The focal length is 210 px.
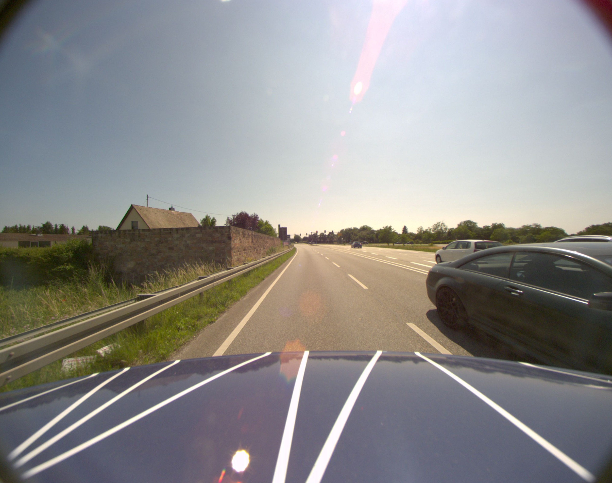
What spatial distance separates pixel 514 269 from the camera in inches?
140

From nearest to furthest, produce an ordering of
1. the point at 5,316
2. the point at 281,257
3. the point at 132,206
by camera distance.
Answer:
1. the point at 5,316
2. the point at 281,257
3. the point at 132,206

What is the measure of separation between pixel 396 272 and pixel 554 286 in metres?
7.59

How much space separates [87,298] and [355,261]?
15.0 m

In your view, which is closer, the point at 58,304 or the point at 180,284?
the point at 180,284

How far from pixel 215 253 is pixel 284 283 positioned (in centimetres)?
353

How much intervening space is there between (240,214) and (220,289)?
32.0 m

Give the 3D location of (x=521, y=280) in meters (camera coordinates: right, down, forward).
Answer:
(3.56, 0.60, 3.58)

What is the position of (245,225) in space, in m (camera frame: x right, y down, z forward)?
(-9.60, -2.92, 33.50)

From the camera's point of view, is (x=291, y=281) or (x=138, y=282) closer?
(x=291, y=281)

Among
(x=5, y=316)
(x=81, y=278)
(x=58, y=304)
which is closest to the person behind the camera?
(x=5, y=316)

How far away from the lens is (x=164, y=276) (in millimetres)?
10726

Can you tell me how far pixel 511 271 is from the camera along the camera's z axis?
3.68 metres

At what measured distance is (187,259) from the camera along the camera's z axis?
403 inches

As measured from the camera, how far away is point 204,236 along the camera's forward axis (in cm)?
994

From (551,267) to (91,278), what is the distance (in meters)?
14.7

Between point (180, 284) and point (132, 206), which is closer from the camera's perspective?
point (180, 284)

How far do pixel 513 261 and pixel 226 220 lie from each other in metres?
35.4

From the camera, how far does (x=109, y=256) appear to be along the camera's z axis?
11.8 meters

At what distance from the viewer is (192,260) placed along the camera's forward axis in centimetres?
1019

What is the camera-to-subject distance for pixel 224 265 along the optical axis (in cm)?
966

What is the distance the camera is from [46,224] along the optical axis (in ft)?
192

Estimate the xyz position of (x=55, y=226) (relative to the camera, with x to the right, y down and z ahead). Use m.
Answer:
(-66.69, -4.56, 56.93)
